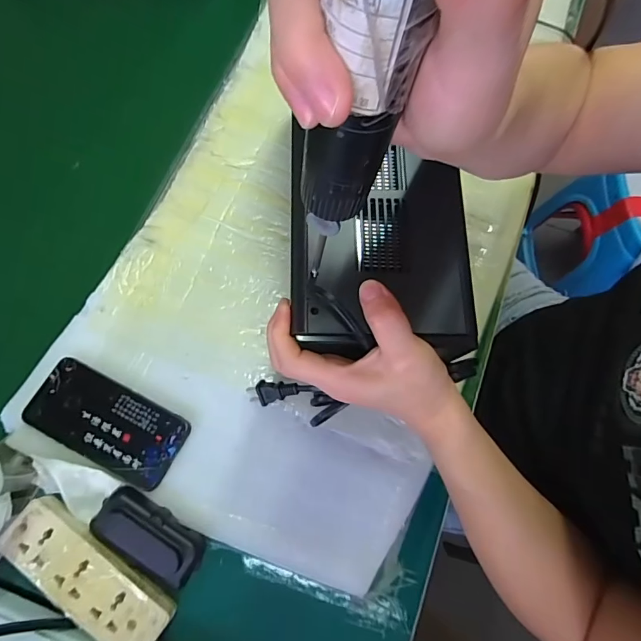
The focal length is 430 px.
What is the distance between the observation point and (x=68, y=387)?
0.44m

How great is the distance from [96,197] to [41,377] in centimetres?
39.6

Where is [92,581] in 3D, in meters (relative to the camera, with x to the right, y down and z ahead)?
(-0.206, 0.235, 0.385)

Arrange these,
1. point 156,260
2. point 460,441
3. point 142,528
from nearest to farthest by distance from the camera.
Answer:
point 460,441, point 142,528, point 156,260

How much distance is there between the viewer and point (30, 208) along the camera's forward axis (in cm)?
69.9

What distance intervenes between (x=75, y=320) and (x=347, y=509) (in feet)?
1.16

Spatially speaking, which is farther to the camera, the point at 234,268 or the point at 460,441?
the point at 234,268

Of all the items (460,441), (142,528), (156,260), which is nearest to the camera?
(460,441)

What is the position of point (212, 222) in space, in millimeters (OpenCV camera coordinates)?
(-130, -118, 513)

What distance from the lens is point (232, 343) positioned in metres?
0.47

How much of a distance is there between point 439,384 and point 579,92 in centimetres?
22.4

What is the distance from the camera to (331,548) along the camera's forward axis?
0.42 m

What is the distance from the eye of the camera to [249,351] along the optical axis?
0.47 metres

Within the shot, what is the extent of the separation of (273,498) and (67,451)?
0.688 feet

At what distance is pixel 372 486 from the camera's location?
0.45m

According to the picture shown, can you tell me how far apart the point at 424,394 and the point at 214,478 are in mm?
250

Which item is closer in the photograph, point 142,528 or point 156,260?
point 142,528

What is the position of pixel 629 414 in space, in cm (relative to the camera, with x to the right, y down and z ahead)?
(19.8, 6.0, 27.4)

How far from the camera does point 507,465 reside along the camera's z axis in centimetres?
34.7

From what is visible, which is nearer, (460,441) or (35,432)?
(460,441)

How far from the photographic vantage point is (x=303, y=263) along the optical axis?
298mm

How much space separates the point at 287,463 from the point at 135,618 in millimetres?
186

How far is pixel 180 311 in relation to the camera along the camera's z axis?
1.571 feet
